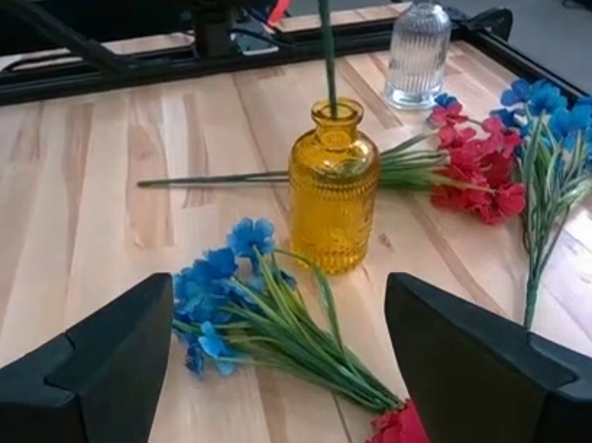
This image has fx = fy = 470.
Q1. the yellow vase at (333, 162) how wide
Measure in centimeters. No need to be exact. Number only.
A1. 6

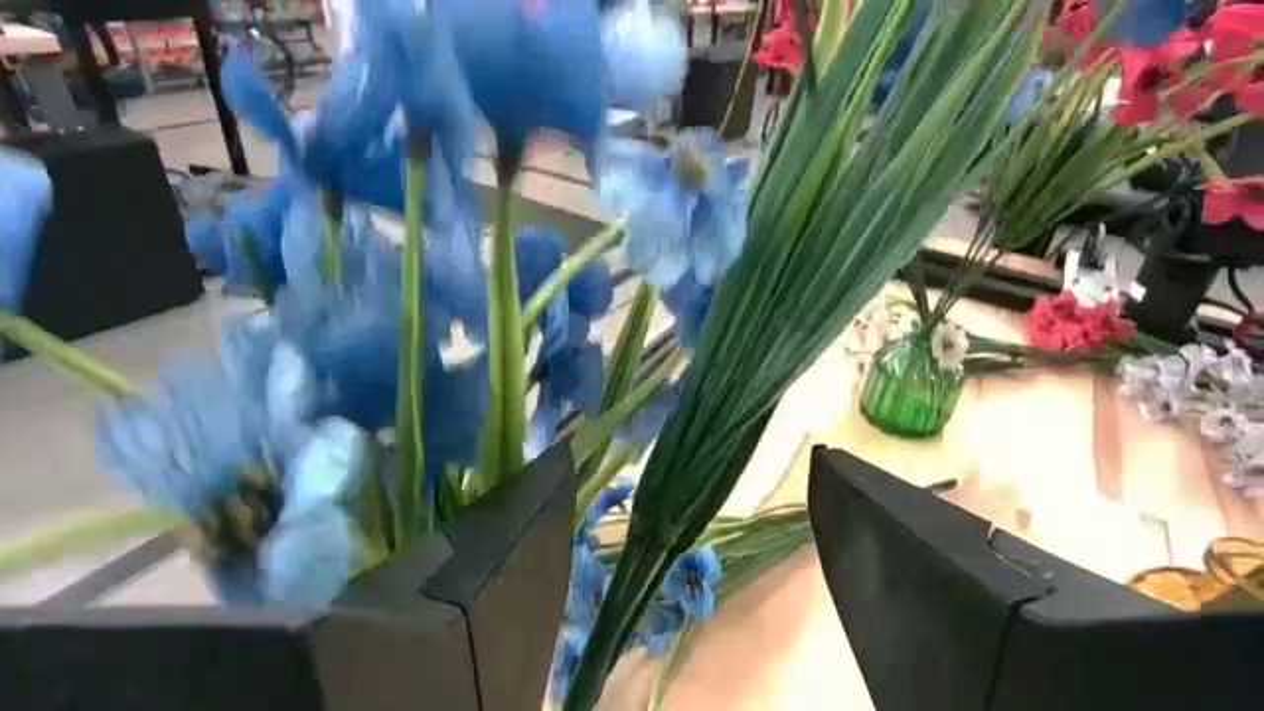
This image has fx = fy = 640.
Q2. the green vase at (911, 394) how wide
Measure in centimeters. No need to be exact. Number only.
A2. 7

